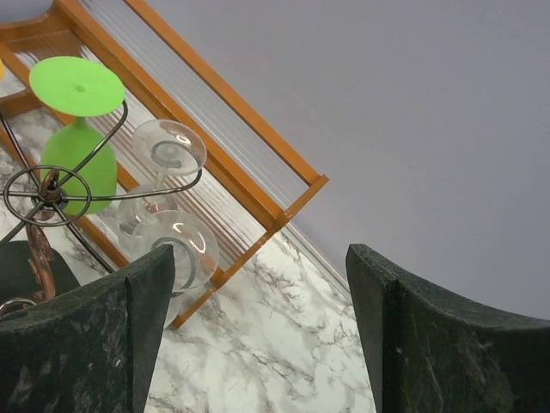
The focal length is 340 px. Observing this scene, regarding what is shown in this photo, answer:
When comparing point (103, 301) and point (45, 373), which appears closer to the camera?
point (45, 373)

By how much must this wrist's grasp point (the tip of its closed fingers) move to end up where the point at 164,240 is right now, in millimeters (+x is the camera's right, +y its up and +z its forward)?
(-83, -8, 121)

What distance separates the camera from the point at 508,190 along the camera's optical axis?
0.471m

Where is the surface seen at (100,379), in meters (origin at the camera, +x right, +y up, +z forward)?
(-0.044, -0.043, 0.084)

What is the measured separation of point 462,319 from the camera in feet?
0.212

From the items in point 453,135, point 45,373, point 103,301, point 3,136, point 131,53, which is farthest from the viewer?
point 3,136

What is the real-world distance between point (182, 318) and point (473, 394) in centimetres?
52.7

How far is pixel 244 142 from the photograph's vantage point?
1.407 ft

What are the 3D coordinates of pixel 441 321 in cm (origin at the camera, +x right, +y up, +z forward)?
(3.4, -2.3, 6.8)

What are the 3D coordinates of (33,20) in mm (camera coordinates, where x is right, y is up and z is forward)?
(-369, 284, 507)

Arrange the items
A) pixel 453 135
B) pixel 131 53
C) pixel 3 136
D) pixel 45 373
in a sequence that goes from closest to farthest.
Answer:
pixel 45 373
pixel 131 53
pixel 453 135
pixel 3 136

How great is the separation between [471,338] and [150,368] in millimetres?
105

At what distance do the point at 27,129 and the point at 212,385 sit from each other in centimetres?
55.0

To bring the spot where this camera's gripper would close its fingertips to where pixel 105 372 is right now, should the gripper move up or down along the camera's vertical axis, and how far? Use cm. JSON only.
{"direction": "down", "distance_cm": 2.4}

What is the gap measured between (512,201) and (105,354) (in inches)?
21.50

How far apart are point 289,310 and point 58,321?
0.620m

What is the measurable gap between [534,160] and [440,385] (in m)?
0.482

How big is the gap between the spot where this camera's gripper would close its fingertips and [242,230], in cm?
53.0

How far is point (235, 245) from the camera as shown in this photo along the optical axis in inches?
25.14

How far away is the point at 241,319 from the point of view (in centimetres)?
60.9

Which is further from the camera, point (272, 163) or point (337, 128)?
point (337, 128)

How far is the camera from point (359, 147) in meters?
0.577

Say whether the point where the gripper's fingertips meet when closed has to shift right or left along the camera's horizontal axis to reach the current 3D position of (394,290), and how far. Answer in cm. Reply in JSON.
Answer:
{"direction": "right", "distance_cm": 4.0}

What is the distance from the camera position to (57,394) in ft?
0.225

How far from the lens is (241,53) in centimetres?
62.1

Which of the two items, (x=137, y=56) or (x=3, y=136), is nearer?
(x=137, y=56)

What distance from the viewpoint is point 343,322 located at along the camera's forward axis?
2.298ft
